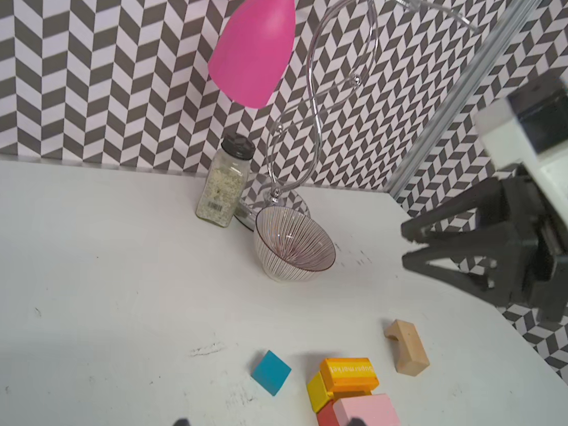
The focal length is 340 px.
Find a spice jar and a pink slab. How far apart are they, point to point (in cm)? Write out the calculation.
Spice jar: pixel (232, 157), depth ≈ 43.7 cm
Pink slab: pixel (373, 409), depth ≈ 32.6 cm
Gap in the image plane ≈ 28.4 cm
Depth gap = 43.7 − 32.6 = 11.1 cm
Total distance = √(gap in the image plane² + depth gap²) = √(28.4² + 11.1²) = 30.5 cm
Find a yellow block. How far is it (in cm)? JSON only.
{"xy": [349, 373], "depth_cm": 34.6}
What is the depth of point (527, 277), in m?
0.24
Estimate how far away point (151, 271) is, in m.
0.39
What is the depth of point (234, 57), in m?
0.37
